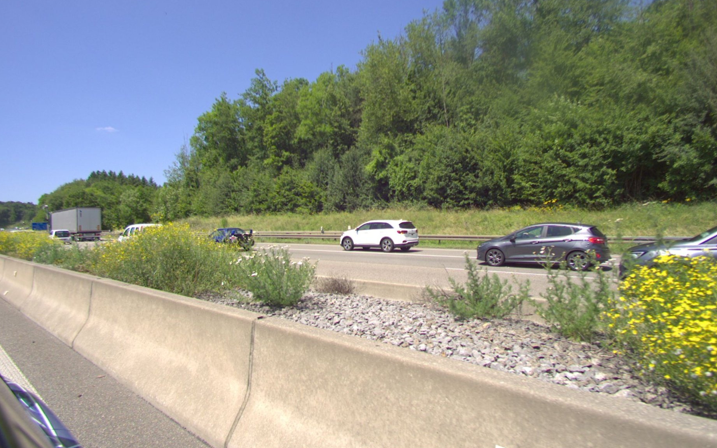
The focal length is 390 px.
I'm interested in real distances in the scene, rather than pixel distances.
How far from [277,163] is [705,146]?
38.2 metres

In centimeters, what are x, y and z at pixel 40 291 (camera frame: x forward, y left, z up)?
(651, 544, -112)

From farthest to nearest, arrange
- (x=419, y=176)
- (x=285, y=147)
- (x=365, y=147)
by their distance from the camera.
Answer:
(x=285, y=147) → (x=365, y=147) → (x=419, y=176)

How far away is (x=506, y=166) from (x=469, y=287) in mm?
21181

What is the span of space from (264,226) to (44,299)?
35351 mm

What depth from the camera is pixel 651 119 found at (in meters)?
22.8

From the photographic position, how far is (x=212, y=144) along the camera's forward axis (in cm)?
6607

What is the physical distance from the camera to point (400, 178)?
1335 inches

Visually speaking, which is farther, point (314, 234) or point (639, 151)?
point (314, 234)

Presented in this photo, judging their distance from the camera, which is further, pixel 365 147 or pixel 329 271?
pixel 365 147

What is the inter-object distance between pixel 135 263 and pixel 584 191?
25959mm

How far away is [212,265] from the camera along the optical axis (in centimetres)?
516

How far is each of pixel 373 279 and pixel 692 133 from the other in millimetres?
22515

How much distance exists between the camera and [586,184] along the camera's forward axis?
23.9 m

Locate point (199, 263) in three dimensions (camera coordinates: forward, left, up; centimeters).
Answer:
(492, 204, -49)

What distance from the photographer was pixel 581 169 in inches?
995

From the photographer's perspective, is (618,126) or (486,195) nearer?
(618,126)

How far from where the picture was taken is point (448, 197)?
100 ft

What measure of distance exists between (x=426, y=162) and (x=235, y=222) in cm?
2468

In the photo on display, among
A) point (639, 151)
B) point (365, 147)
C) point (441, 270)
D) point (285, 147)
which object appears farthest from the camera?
point (285, 147)

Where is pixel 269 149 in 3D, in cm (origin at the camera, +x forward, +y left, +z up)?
(5420, 1263, 1025)

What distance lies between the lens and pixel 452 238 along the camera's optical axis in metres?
23.4

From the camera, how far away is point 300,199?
42018 mm
